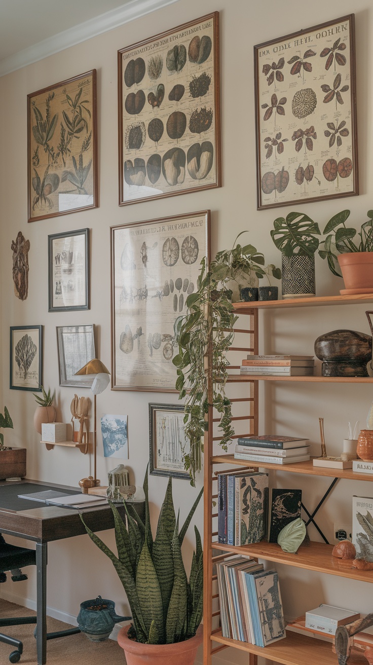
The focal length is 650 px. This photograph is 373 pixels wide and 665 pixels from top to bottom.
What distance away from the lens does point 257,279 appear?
269 centimetres

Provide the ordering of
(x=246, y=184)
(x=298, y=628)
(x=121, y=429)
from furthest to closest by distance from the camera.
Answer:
1. (x=121, y=429)
2. (x=246, y=184)
3. (x=298, y=628)

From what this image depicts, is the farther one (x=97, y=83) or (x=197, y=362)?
(x=97, y=83)

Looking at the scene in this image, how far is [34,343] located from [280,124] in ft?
6.48

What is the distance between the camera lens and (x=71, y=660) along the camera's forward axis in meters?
3.04

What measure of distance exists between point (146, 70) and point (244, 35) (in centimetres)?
62

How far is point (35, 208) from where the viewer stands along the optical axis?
12.7 feet

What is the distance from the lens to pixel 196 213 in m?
2.99

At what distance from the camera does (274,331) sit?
9.00 ft

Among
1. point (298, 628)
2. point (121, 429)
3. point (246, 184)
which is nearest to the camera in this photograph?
point (298, 628)

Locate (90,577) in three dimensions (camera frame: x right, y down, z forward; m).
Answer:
(-0.52, 1.31, 3.46)

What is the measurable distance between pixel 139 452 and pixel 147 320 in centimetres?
67

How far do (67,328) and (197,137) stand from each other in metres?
1.30

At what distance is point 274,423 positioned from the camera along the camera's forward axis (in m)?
2.74

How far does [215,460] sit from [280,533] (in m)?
0.37

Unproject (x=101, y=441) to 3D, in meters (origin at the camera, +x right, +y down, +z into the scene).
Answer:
(-0.45, 0.58, 3.44)

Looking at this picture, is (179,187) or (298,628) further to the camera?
(179,187)

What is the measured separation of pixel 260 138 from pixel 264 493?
4.89ft

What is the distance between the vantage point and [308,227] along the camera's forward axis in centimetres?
257

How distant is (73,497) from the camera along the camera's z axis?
3137 millimetres

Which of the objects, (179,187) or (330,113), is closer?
(330,113)

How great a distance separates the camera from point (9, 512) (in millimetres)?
2910

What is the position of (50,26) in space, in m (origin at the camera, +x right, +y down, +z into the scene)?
(-0.75, -1.69, 3.57)
